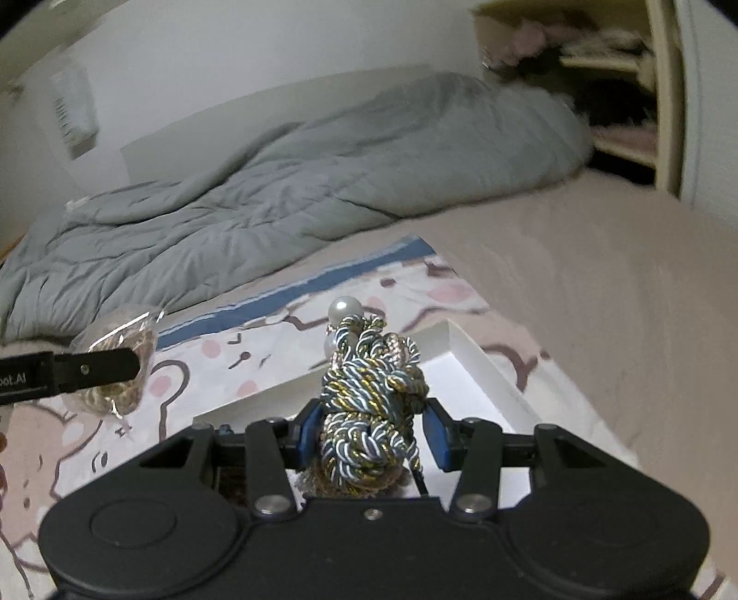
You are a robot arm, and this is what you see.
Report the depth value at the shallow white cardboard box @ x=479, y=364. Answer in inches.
13.1 inches
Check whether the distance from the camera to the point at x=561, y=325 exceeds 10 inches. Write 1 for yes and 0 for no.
1
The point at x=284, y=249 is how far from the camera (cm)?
69.3 centimeters
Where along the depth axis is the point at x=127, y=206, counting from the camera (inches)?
31.2 inches
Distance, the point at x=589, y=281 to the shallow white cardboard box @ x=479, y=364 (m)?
0.285 meters
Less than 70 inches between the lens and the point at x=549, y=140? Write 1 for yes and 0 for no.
1
